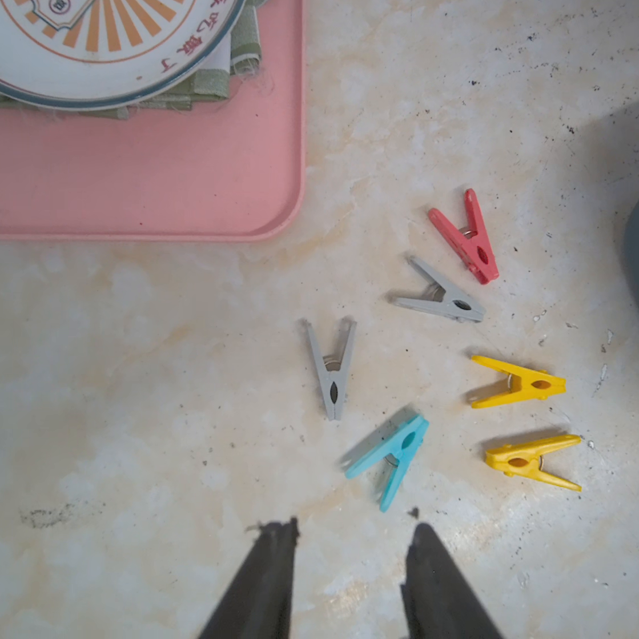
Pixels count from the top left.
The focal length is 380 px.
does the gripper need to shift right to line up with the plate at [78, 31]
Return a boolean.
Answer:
false
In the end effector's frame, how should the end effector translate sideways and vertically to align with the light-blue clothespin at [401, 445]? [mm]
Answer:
right 39 millimeters, down 77 millimeters
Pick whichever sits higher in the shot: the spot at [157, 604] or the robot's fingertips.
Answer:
the robot's fingertips
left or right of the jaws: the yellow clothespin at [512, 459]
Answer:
right
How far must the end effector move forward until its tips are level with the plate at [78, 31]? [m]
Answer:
about 0.218 meters
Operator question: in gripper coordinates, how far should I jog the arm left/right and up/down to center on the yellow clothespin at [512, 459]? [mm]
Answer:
right 103 millimeters, down 84 millimeters
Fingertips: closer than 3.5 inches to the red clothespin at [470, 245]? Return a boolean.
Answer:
false
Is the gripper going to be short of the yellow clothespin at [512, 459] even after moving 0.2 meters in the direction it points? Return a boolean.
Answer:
false
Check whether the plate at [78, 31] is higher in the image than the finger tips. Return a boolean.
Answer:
true
